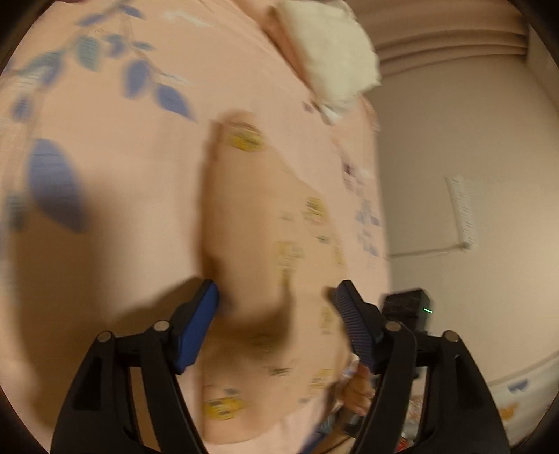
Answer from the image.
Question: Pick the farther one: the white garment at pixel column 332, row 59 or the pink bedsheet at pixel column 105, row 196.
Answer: The white garment.

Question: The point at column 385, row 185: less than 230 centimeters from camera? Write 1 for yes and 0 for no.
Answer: 1

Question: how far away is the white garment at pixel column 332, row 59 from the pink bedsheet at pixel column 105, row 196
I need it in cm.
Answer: 43.4 centimeters.

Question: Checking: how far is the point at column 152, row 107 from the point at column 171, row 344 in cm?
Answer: 13.7 centimeters.

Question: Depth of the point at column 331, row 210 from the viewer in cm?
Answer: 32.9 centimeters.

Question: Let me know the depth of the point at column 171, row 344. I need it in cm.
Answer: 6.5 centimeters.

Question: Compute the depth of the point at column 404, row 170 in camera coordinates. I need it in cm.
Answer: 103.8 centimeters.

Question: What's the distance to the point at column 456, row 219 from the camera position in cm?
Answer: 86.2 centimeters.

